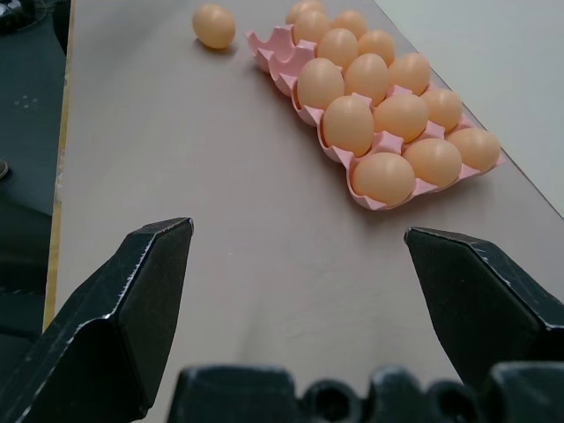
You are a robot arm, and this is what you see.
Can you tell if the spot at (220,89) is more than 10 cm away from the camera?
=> yep
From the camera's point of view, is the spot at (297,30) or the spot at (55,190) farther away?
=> The spot at (297,30) is deeper.
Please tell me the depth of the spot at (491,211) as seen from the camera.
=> The camera is 27.4 cm from the spot at (491,211).
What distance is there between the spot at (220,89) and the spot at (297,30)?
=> Roughly 9.8 cm in a straight line.
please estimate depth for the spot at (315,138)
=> Roughly 30.8 cm.
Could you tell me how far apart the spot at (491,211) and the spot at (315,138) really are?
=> 15.4 cm or so.
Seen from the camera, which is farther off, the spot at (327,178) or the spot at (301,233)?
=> The spot at (327,178), by depth.
